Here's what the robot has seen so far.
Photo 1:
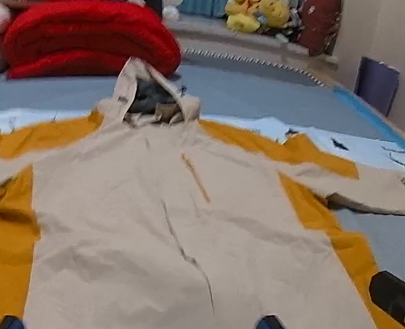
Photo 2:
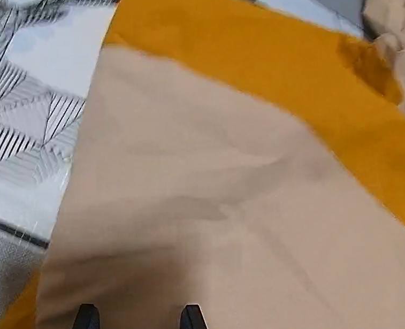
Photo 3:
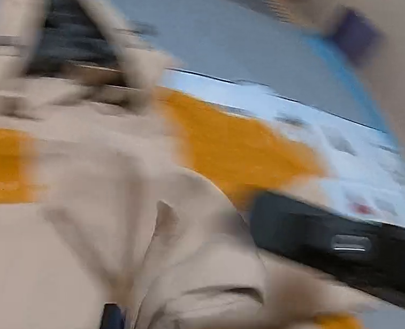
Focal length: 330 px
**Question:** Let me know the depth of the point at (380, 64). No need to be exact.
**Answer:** About 125 centimeters.

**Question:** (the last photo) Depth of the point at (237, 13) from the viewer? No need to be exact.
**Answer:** About 91 centimeters from the camera.

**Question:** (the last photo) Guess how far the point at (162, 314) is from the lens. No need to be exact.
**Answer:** It's about 11 centimeters away.

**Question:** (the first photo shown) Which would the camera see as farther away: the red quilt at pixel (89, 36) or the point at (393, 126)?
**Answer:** My answer is the point at (393, 126).

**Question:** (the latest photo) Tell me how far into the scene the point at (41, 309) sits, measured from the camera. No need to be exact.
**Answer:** It's roughly 19 centimeters from the lens.

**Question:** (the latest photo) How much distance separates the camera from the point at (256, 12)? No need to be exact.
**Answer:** About 104 centimeters from the camera.

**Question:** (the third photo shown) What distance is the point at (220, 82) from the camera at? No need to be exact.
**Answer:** It's roughly 54 centimeters from the lens.

